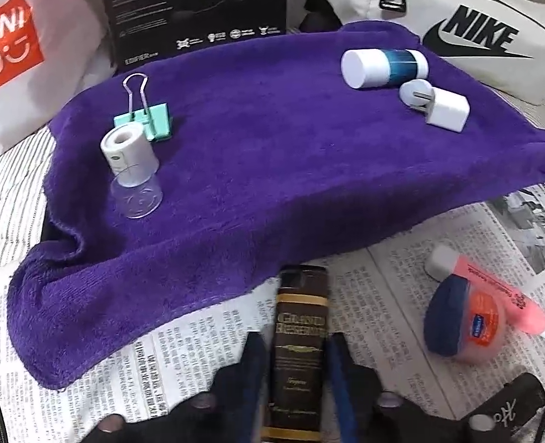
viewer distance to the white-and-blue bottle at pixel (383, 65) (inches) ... 9
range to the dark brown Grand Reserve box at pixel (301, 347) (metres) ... 0.11
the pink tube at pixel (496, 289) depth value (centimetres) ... 12
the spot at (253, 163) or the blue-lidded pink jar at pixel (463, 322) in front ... blue-lidded pink jar at pixel (463, 322)
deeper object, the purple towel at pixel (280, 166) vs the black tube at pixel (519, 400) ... purple towel
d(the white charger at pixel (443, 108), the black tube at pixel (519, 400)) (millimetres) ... 199
